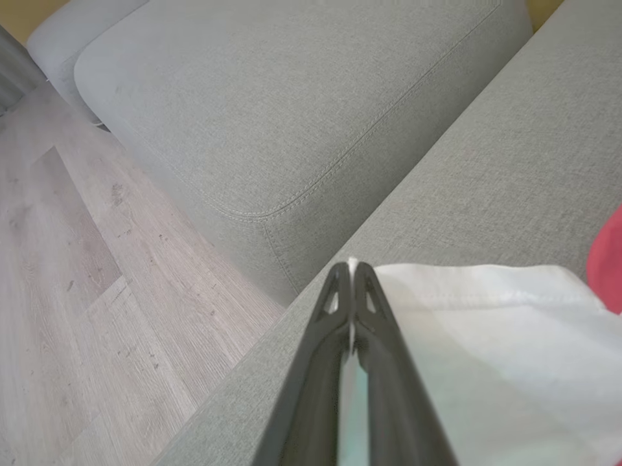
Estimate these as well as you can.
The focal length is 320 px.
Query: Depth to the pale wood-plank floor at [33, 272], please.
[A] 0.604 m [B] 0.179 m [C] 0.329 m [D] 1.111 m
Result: [D]
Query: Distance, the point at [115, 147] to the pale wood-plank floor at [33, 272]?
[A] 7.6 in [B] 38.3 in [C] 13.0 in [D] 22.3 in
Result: [D]
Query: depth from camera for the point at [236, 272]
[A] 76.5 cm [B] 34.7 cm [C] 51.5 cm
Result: [A]
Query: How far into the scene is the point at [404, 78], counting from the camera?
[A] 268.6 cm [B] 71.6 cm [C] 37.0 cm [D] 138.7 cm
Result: [C]
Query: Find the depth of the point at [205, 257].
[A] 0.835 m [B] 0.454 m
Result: [A]
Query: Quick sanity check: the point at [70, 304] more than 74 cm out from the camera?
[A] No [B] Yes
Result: [B]
